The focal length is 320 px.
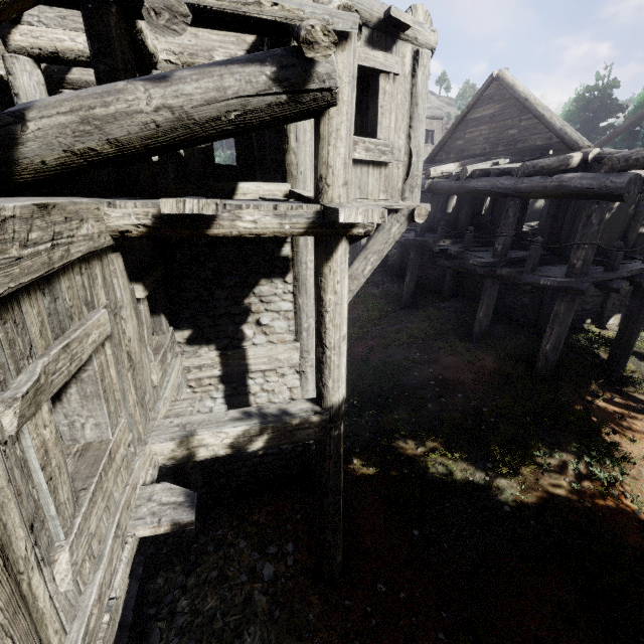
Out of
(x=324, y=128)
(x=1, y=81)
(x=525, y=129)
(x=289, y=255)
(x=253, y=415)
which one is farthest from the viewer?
(x=525, y=129)

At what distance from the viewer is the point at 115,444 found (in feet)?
9.57

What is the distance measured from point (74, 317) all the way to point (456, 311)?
12938 millimetres

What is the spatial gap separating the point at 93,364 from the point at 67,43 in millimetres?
6715

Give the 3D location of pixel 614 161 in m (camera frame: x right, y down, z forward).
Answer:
(6.48, -3.56, 7.14)

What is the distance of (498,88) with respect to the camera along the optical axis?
12352 mm

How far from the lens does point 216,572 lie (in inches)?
244

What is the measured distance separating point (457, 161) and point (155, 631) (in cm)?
1701

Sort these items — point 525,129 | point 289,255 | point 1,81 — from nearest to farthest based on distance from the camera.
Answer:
1. point 289,255
2. point 1,81
3. point 525,129

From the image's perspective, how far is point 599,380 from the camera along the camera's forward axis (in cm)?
873

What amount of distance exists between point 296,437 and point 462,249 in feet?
31.7

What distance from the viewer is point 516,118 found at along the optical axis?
11.7 metres

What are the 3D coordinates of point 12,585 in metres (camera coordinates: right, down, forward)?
(-1.51, 1.28, 1.57)

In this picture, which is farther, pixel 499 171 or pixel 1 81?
pixel 499 171

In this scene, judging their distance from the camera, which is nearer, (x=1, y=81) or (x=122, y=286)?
(x=122, y=286)

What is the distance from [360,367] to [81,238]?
9.09 meters

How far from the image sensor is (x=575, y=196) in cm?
780

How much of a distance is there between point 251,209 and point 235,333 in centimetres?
323

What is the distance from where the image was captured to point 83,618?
221cm

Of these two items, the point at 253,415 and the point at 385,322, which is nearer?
the point at 253,415

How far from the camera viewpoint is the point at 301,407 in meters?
4.57

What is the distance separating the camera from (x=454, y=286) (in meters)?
14.6

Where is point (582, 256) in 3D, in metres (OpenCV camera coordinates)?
(6.16, -1.56, 7.63)
